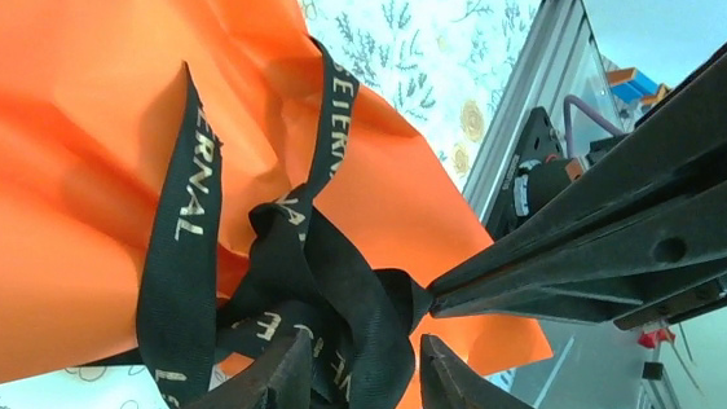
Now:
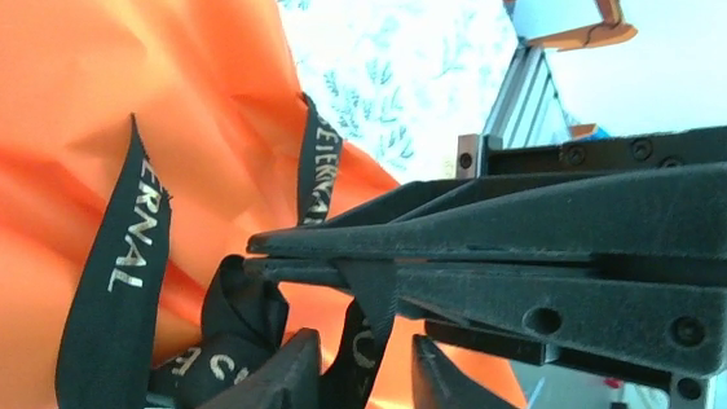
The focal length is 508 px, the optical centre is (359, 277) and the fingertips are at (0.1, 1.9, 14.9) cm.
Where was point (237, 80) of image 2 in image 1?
[240, 21]
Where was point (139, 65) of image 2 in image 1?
out of view
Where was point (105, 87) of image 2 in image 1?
[96, 23]
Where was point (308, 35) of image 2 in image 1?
out of view
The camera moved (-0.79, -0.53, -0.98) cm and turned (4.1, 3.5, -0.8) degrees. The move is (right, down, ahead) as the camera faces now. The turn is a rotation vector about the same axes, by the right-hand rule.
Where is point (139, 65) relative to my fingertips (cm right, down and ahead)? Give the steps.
Same point in image 1: out of view, so can't triangulate
Depth ≈ 16.3 cm
Right of the camera ≈ -7.2 cm
Down from the camera ≈ -6.9 cm
From the fingertips = (right, down, depth) - fingertips = (-7.2, -6.9, 16.3) - (0.1, 1.9, 14.9) = (-7.3, -8.8, 1.4) cm
Is that point where the fingertips would close? no
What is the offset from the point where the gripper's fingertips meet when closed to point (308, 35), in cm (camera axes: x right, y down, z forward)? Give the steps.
Same point in image 1: out of view, so can't triangulate
Depth ≈ 31.2 cm
Right of the camera ≈ -3.2 cm
Down from the camera ≈ -15.0 cm
From the fingertips = (right, down, depth) - fingertips = (-3.2, -15.0, 31.2) - (0.1, 1.9, 14.9) = (-3.3, -16.9, 16.3) cm
Is that point where the fingertips would close? no
